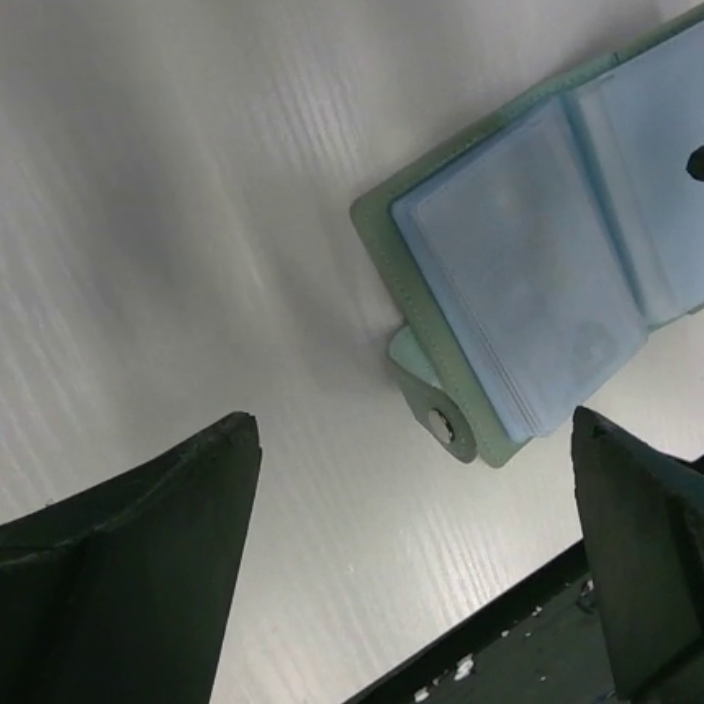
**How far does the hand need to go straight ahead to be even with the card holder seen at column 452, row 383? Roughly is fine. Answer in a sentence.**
The gripper's remaining advance to be level with the card holder seen at column 452, row 383 is 4 cm.

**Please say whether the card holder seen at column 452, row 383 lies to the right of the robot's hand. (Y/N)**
Y

